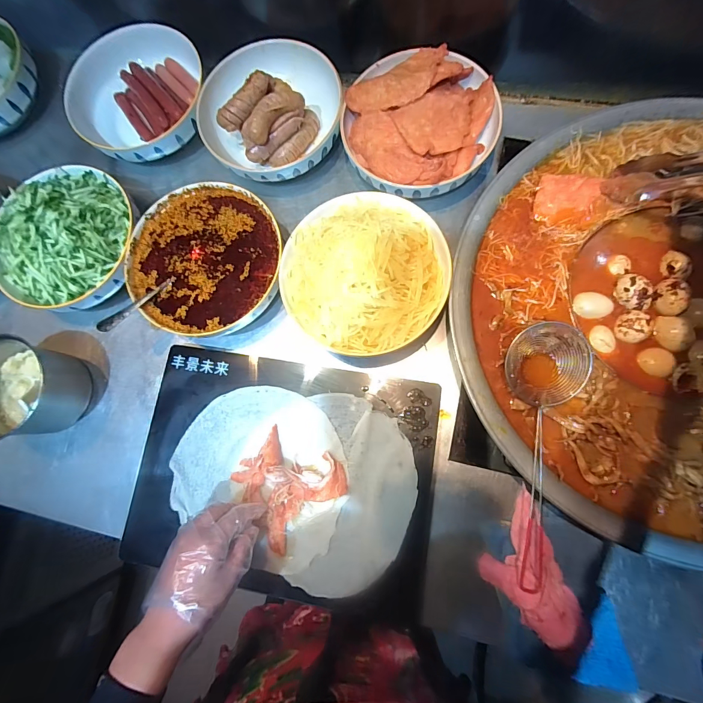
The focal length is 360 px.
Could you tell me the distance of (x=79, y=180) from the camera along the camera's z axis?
551mm

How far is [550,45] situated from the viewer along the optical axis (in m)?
0.621

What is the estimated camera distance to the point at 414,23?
0.561 metres

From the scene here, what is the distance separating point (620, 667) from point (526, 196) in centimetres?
58.9

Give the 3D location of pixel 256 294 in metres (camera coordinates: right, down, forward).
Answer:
(-0.132, -0.079, 0.508)

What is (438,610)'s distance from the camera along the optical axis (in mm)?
457

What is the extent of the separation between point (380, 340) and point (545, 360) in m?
0.210

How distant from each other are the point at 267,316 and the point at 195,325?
4.11 inches

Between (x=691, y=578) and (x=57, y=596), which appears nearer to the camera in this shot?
(x=691, y=578)

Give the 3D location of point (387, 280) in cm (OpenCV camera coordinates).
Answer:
(4.5, -8.7, 44.8)

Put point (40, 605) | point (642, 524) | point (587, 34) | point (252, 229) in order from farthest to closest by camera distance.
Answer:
point (40, 605) → point (587, 34) → point (252, 229) → point (642, 524)

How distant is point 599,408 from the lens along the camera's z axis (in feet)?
1.441

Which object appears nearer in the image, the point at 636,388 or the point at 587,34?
the point at 636,388

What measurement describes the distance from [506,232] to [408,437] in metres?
0.306

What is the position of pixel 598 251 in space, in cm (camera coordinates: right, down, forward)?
(33.0, -13.4, 48.5)

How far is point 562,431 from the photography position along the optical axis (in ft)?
1.432

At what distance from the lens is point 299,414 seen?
497 millimetres

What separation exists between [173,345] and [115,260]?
148mm

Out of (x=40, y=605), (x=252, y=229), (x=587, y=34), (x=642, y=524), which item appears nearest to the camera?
(x=642, y=524)

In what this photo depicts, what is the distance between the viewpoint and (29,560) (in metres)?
0.801

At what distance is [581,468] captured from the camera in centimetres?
43.0

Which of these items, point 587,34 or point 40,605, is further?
point 40,605

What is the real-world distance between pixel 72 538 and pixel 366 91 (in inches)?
45.25
